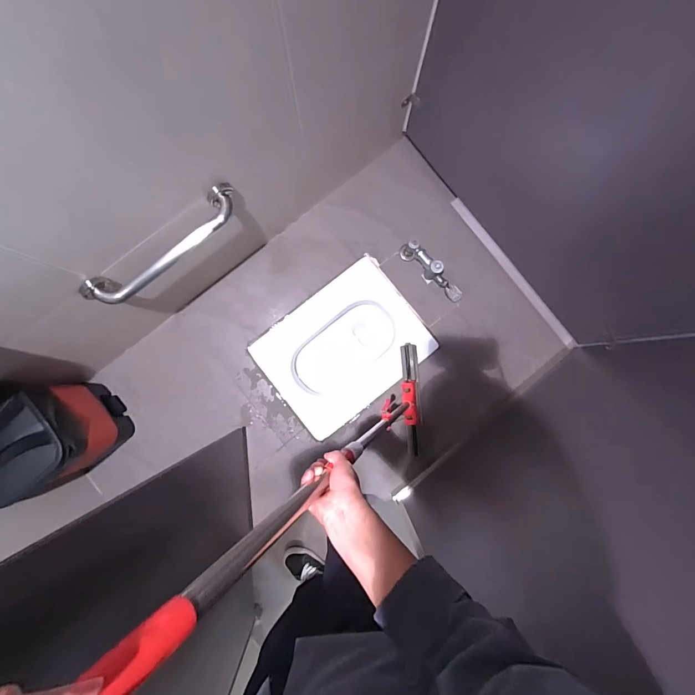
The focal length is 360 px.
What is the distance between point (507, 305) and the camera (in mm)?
1242

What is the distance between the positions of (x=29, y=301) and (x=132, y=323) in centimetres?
30.9

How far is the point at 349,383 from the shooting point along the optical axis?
1273 millimetres

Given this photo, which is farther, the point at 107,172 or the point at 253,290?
the point at 253,290

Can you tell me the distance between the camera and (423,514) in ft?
3.569

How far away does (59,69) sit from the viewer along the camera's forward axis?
1.870 ft

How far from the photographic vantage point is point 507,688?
26.0 cm

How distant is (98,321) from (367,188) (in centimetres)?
95.1

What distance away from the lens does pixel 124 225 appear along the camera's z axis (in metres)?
0.768

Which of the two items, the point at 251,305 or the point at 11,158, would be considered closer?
the point at 11,158

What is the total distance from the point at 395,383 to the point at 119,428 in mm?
941

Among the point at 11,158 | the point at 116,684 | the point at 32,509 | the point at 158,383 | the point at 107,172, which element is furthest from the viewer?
the point at 158,383

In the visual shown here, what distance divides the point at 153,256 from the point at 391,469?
0.972 m

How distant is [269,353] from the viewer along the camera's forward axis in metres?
1.237

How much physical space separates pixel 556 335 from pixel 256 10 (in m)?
1.219

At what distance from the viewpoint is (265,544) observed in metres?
0.353

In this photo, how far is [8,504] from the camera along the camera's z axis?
0.924 metres

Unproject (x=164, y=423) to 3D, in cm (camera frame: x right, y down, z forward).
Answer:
(-62.9, 26.2, 122.8)

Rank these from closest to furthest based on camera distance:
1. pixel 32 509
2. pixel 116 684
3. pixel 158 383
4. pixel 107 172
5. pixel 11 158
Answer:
pixel 116 684, pixel 11 158, pixel 107 172, pixel 32 509, pixel 158 383

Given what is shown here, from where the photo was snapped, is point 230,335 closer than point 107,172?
No

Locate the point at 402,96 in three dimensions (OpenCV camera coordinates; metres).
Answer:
(0.165, -0.758, 1.079)

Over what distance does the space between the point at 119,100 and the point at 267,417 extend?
2.970ft

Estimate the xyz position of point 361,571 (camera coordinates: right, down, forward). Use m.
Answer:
(0.016, 0.262, 0.417)
